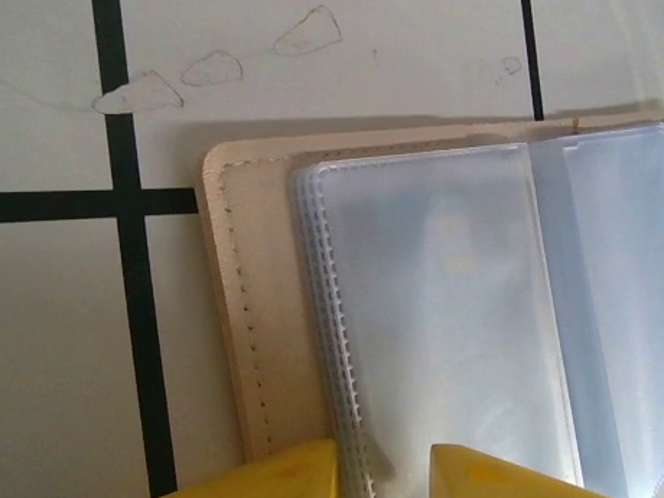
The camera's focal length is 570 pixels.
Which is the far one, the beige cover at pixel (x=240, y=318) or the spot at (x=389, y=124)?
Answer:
the spot at (x=389, y=124)
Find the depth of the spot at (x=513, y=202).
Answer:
It's about 4.7 inches away.
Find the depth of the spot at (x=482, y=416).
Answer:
It's 4.3 inches away.
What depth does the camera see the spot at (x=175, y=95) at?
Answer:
Roughly 3.5 inches.
